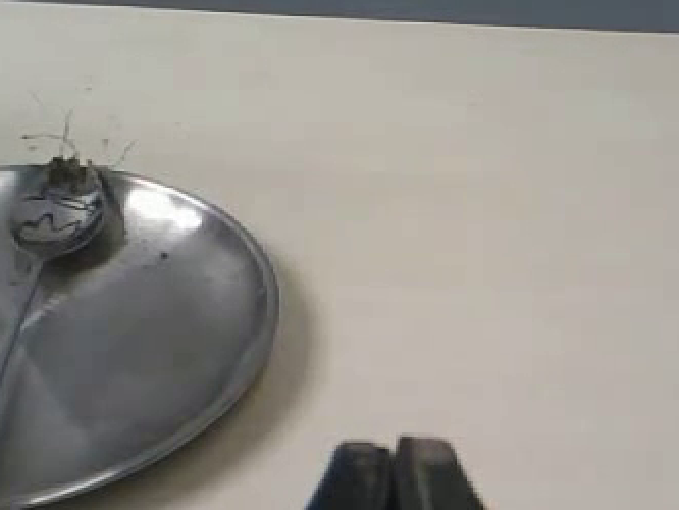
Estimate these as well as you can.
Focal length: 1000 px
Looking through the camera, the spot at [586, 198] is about 50.9 cm away.
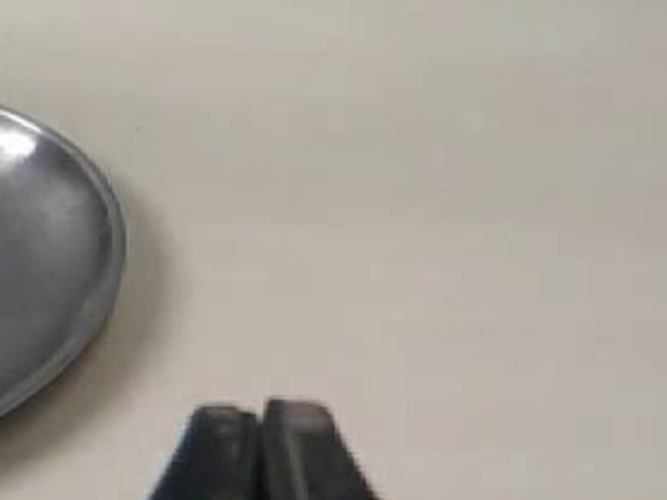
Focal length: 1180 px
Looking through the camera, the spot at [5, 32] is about 52.9 cm away.
